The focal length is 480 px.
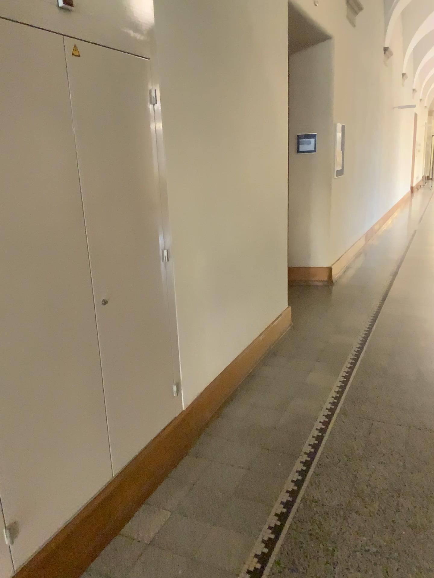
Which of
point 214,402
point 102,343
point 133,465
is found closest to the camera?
point 102,343

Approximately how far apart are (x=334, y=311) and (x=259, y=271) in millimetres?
1508

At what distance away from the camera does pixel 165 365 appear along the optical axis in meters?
2.40

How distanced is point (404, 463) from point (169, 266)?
60.1 inches

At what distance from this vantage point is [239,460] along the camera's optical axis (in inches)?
97.0

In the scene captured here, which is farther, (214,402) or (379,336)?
(379,336)

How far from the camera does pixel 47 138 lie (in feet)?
5.15

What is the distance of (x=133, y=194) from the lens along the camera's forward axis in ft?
6.70

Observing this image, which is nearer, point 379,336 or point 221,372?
point 221,372

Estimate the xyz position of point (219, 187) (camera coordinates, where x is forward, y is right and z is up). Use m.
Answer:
(2.85, 0.02, 0.57)

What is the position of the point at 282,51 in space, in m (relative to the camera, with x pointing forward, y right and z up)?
(3.38, 0.47, 1.63)

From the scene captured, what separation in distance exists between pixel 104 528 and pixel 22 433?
0.66 meters

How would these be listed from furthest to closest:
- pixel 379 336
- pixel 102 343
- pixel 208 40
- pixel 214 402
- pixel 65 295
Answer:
pixel 379 336 → pixel 214 402 → pixel 208 40 → pixel 102 343 → pixel 65 295

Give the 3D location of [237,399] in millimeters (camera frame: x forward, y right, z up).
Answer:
(3088, 137, -754)

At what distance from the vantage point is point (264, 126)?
3.35 m

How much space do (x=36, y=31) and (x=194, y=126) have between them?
3.62 ft

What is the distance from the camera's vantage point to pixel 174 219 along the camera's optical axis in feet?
7.84

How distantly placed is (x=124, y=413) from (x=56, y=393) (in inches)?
18.3

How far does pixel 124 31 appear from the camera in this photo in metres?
1.90

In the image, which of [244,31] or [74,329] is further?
[244,31]

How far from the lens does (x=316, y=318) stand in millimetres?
4531

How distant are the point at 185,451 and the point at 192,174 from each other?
148 cm

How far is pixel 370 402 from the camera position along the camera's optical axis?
9.84ft
